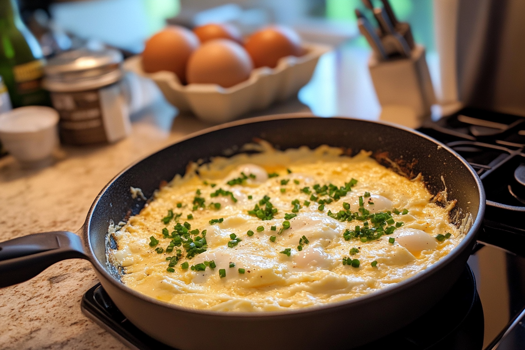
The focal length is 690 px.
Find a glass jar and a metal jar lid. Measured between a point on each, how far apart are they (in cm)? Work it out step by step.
Glass jar: at (88, 96), depth ≈ 65.4 cm
Metal jar lid: at (83, 70), depth ≈ 64.7 cm
Gap across the image ≈ 2.4 cm
Depth gap = 65.4 − 64.7 = 0.7 cm
Total distance = √(gap across the image² + depth gap²) = √(2.4² + 0.7²) = 2.5 cm
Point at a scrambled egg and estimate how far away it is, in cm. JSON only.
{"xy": [281, 233], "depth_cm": 50.9}
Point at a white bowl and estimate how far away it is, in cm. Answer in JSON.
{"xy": [237, 94], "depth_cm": 66.9}
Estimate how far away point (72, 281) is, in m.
0.498
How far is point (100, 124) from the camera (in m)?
0.675
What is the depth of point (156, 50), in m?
0.708
